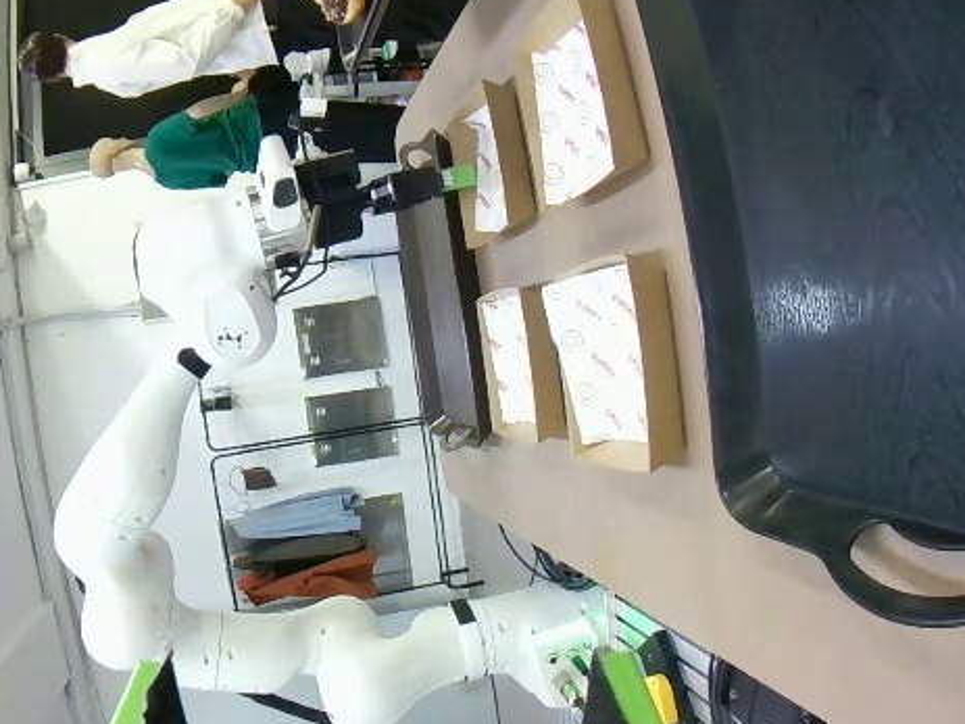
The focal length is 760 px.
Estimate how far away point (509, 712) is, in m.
4.21
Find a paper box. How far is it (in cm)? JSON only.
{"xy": [607, 311], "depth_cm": 49.9}
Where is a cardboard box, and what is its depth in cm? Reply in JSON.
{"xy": [576, 5], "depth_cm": 43.8}
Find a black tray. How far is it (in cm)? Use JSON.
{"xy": [845, 86], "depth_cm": 25.7}
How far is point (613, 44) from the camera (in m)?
0.43
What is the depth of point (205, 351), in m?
0.76
